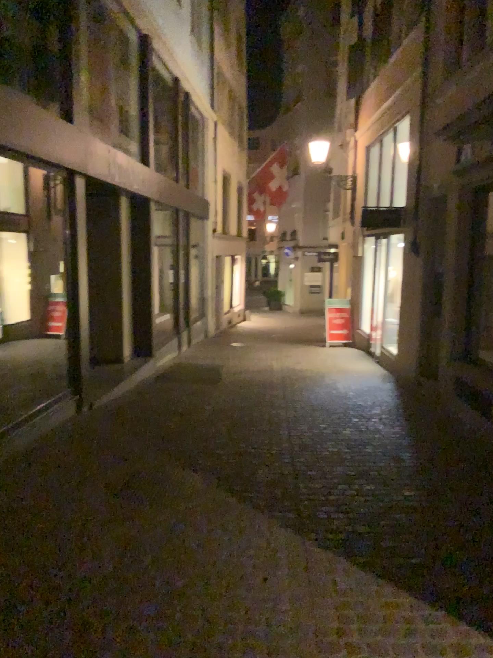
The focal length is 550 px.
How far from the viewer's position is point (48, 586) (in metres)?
2.75

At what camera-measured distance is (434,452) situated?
4859 millimetres

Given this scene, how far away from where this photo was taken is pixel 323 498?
395 cm

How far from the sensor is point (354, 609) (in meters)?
2.63

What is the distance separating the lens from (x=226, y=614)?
257 cm

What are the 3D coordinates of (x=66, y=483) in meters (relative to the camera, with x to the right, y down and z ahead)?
(-1.32, 1.19, 4.07)

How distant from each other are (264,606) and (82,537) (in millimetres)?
1237

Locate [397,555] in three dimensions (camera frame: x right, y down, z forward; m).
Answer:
(0.87, 1.33, 3.15)

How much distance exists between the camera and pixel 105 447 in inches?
192

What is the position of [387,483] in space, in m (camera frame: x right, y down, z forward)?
(1.09, 1.24, 4.22)

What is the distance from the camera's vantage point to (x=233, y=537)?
3.35m

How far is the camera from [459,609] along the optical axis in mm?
2641

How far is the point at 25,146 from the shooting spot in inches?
182

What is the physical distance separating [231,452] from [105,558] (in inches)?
79.8

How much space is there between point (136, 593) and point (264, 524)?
106 cm
